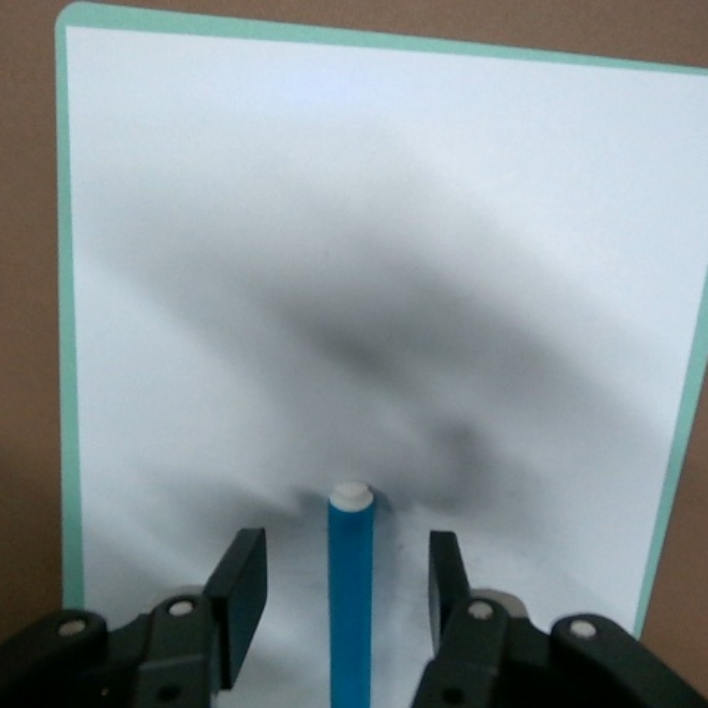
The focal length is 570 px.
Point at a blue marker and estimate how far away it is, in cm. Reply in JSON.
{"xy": [350, 500], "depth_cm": 19.7}
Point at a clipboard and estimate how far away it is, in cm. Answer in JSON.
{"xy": [419, 266], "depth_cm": 18.9}
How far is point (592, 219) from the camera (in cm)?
18.3
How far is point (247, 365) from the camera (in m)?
0.199
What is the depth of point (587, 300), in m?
0.188
